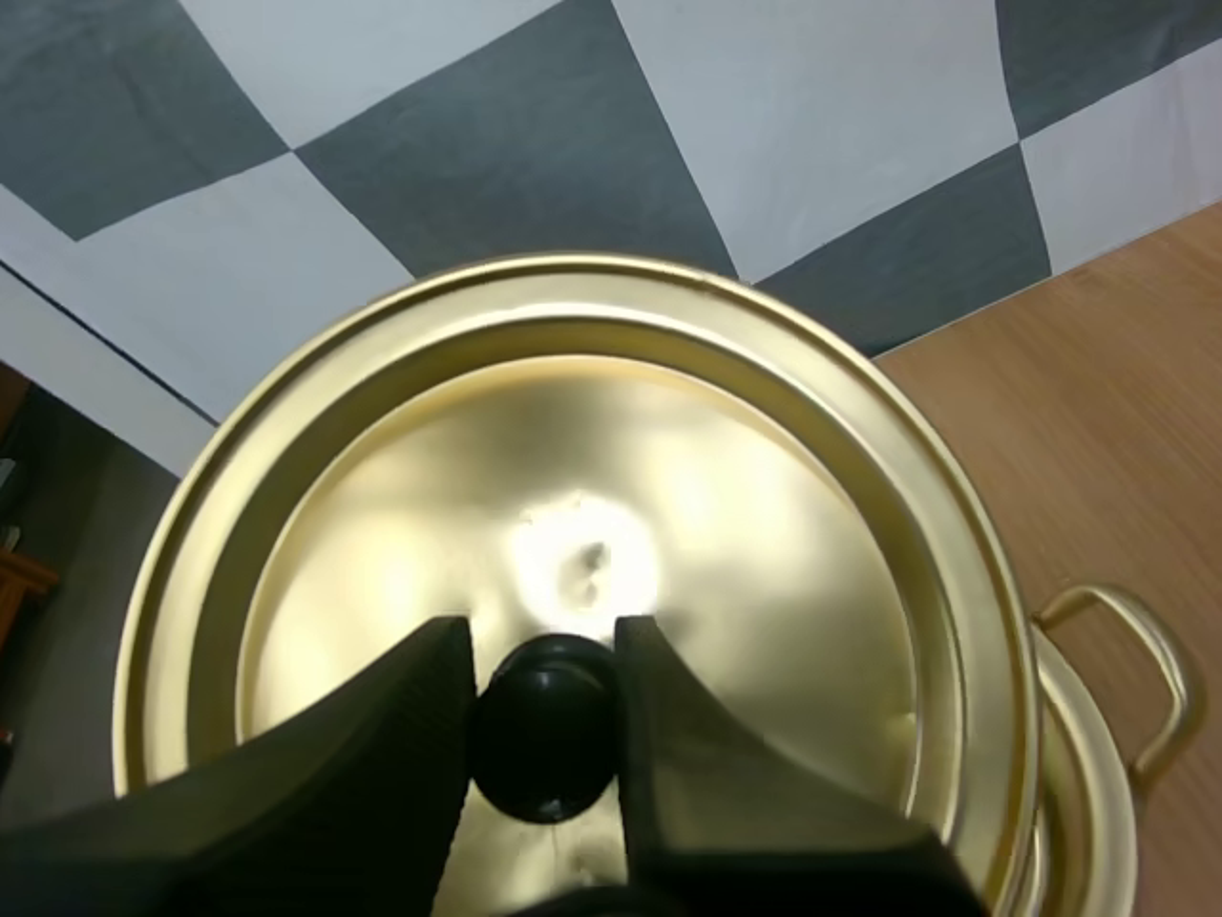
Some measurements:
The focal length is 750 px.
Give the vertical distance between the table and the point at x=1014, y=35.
123 mm
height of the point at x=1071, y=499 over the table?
0 mm
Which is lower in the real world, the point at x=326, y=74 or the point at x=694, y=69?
the point at x=694, y=69
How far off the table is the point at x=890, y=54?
143 mm
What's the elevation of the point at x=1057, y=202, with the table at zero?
34 mm
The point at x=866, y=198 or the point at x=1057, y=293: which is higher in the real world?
the point at x=866, y=198
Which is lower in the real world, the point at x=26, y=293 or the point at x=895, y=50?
the point at x=895, y=50
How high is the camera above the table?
335 mm
